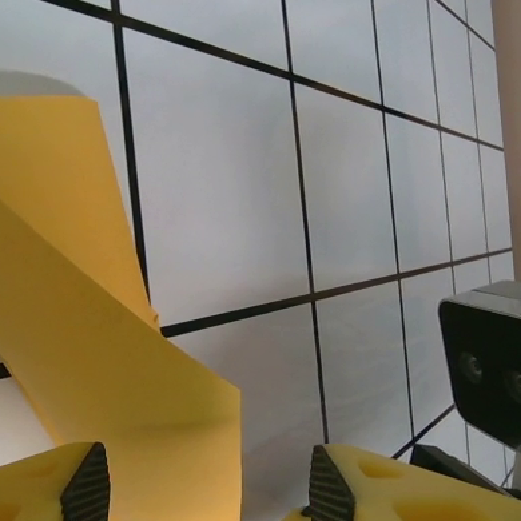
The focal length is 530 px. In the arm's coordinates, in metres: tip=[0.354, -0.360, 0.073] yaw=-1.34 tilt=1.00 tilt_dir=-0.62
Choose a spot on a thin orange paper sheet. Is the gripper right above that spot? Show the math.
Thin orange paper sheet: pixel (0, 182)
Spot straight below the gripper: (23, 429)
Gap right in the image ≈ -0.015 m
Gap up in the image ≈ 0.059 m
Image right, in the arm's axes = (cos(yaw), sin(yaw)) = (cos(-1.34), sin(-1.34)) = (0.229, -0.973)
Image up, in the arm's axes = (-sin(yaw), cos(yaw)) = (0.973, 0.229)
Move = gap right × image right + gap up × image up = -0.015 × (0.229, -0.973) + 0.059 × (0.973, 0.229) = (0.054, 0.028) m
Goal = tip + move = (0.354, -0.360) + (0.054, 0.028) = (0.408, -0.332) m
Length of the move = √(0.054² + 0.028²) = 0.061 m
Lined up (within 0.02 m)? 0.061 ≥ 0.02, so no
